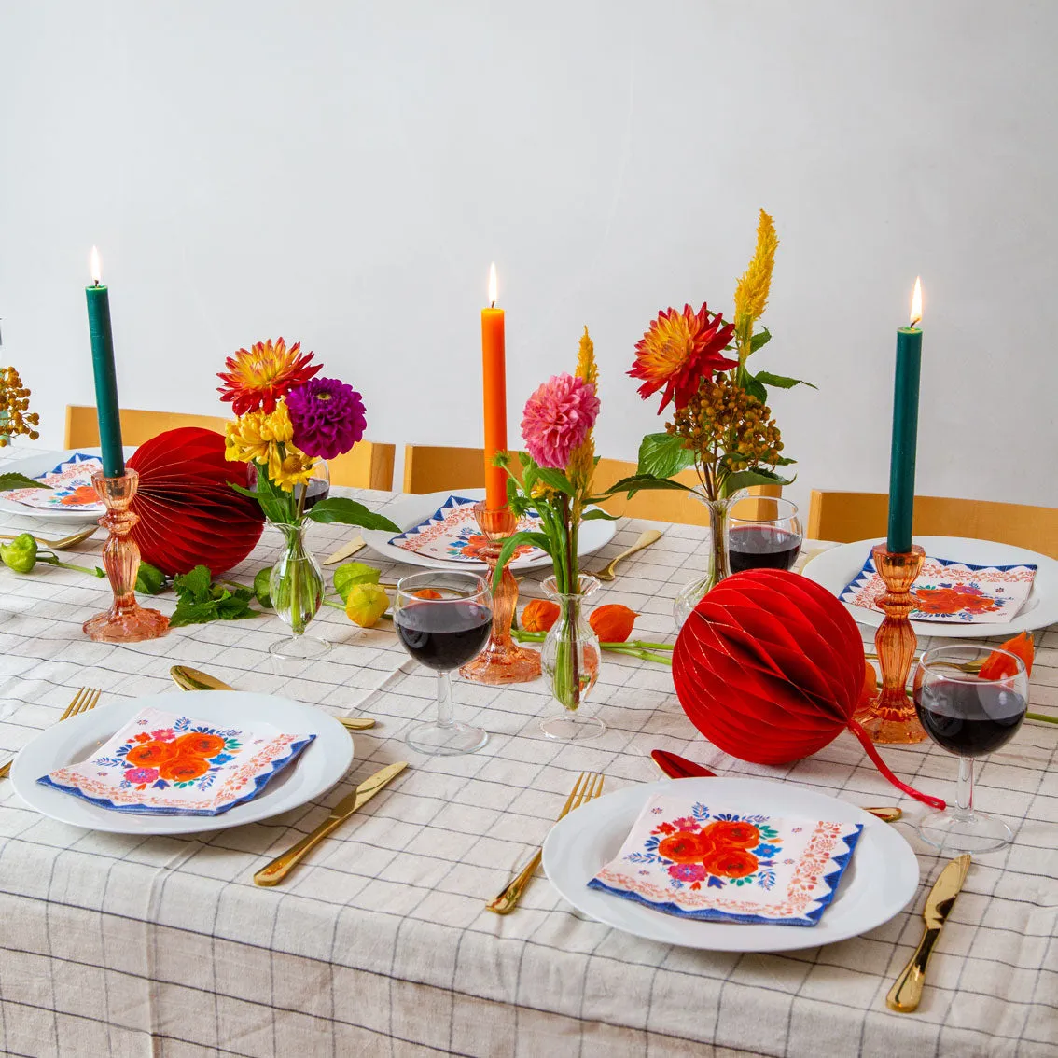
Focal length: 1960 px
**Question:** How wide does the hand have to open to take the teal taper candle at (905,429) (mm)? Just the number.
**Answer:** 19

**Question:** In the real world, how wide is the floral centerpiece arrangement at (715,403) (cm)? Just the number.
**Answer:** 14.7

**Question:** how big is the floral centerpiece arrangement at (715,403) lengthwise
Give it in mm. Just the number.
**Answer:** 366

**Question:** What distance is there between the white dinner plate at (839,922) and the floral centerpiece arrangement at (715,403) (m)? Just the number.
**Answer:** 0.517

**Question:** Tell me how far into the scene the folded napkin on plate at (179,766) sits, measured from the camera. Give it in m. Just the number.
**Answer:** 1.571

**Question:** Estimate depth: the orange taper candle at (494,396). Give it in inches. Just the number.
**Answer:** 67.1

